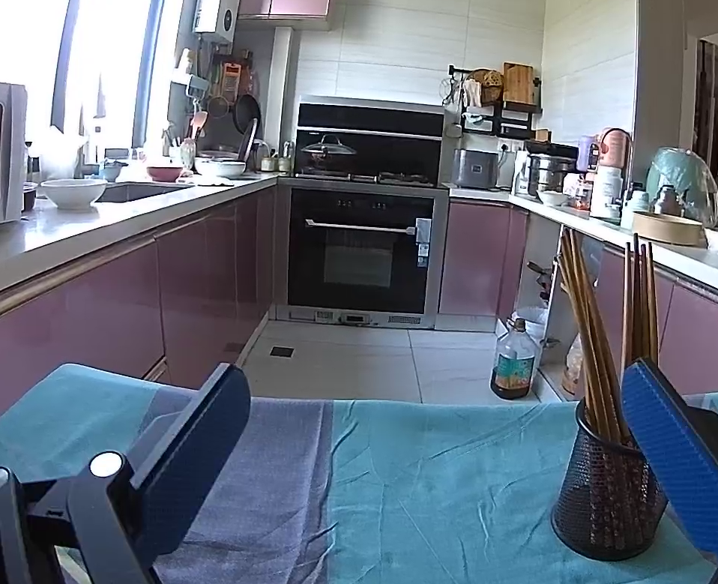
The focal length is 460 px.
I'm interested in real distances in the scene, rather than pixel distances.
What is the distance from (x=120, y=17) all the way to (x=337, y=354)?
1783 mm

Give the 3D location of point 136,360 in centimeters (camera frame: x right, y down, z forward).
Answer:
(-48.5, 15.7, 91.2)

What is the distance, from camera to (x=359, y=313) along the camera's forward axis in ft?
7.883

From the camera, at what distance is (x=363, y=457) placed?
0.345m

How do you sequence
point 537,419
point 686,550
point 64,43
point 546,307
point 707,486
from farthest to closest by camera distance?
1. point 546,307
2. point 64,43
3. point 537,419
4. point 686,550
5. point 707,486

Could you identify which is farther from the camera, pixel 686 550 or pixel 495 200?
pixel 495 200

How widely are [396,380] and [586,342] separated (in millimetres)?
1636

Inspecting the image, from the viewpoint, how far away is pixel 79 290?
0.683 meters

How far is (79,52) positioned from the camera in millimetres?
1313

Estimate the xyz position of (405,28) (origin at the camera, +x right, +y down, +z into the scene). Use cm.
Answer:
(23.6, -154.6, 240.7)

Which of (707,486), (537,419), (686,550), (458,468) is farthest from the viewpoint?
(537,419)

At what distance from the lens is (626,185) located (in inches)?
61.05

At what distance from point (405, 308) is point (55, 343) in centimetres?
192.4

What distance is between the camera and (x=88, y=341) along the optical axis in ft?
2.365

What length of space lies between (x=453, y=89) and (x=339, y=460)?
257.6 centimetres

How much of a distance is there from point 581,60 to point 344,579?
2.385m

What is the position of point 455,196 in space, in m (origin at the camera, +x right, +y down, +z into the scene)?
(0.470, -0.470, 2.201)

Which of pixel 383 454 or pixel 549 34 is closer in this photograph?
pixel 383 454

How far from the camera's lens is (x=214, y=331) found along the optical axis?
4.861ft

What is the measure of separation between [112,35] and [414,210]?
164.2 cm

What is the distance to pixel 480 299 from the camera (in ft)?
7.771

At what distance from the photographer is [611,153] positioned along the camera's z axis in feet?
5.071
